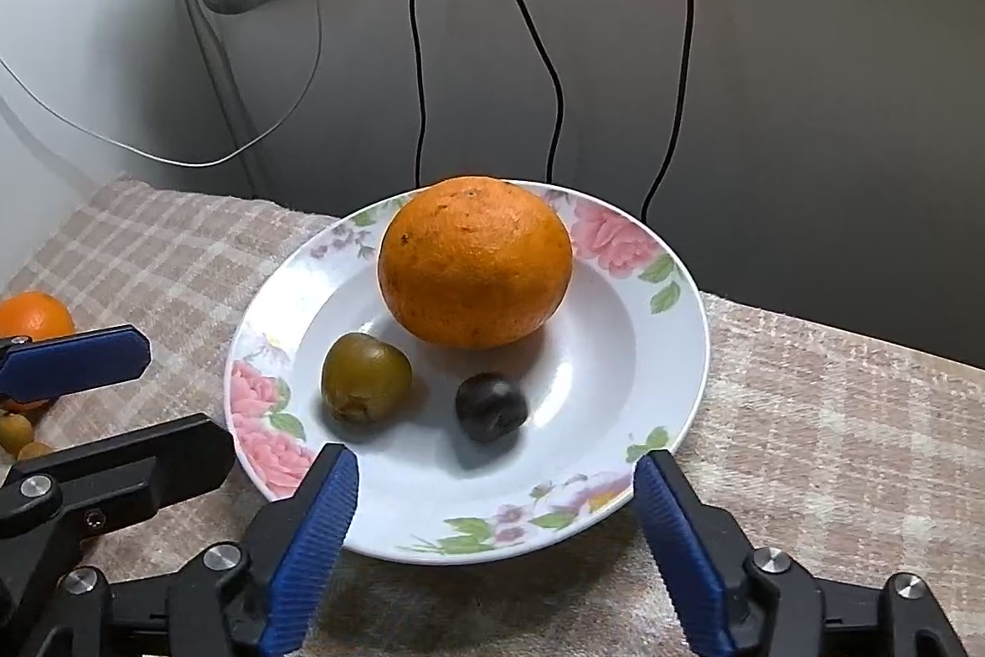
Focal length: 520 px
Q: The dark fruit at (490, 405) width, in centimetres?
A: 2.3 centimetres
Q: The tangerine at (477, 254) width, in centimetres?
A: 6.8 centimetres
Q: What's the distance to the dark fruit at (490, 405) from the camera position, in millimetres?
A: 166 millimetres
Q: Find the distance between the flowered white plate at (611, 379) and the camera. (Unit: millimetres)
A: 179 millimetres
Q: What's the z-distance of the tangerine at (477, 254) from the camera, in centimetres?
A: 16.4 centimetres
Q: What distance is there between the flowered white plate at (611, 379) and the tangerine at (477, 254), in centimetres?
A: 6.5 centimetres
